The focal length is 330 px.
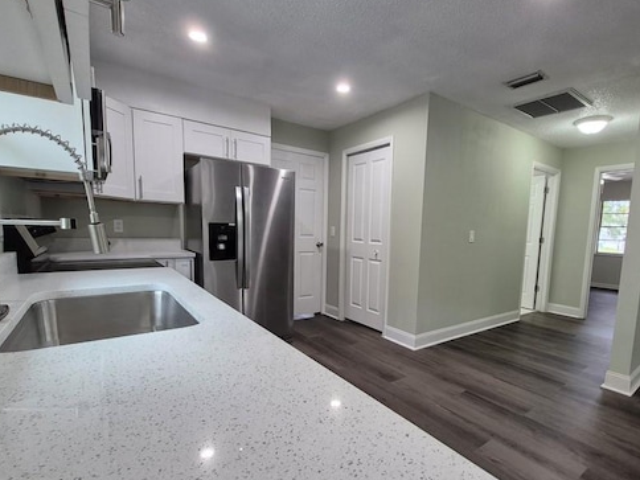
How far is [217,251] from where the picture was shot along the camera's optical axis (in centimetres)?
295

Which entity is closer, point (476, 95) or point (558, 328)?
point (476, 95)

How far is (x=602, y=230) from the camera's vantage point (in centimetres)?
669

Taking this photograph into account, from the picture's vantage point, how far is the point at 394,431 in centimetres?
48

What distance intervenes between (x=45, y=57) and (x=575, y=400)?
3056mm

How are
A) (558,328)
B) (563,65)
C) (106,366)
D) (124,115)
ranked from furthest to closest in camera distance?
1. (558,328)
2. (124,115)
3. (563,65)
4. (106,366)

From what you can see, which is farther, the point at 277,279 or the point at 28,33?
the point at 277,279

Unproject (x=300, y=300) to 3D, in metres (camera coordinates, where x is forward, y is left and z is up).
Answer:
(4.10, 0.21, -0.77)

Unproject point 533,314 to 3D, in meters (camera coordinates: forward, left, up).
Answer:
(4.29, -3.01, -1.05)

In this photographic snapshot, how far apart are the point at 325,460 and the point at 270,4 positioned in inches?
86.6

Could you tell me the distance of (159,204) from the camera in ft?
11.0

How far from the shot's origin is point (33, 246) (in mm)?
1285

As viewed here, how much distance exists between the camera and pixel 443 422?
73.0 inches

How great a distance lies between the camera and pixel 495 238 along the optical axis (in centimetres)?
357

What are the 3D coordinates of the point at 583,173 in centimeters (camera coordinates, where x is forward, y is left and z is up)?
(413, -356, 88)

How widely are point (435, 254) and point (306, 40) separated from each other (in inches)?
80.1

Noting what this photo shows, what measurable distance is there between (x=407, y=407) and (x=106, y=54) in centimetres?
325

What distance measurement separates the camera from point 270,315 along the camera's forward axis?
3.18 meters

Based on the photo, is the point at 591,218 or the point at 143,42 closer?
the point at 143,42

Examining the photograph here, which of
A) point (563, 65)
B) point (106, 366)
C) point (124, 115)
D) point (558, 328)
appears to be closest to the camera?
point (106, 366)

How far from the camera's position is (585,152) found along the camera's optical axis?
4.14m

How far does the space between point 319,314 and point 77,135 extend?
2.96m

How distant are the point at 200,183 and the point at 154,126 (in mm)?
595
